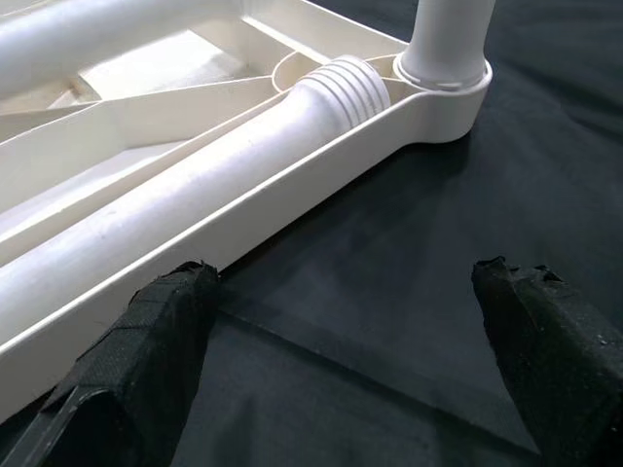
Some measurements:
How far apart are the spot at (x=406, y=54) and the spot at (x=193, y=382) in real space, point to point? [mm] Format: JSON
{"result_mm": 193}
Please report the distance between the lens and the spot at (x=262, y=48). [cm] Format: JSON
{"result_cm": 27.9}
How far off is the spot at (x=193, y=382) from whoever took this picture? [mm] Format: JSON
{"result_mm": 85}
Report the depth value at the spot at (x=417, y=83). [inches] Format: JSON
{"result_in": 8.1}
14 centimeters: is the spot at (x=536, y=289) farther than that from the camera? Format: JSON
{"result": false}
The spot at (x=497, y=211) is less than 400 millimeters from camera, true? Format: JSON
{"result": true}
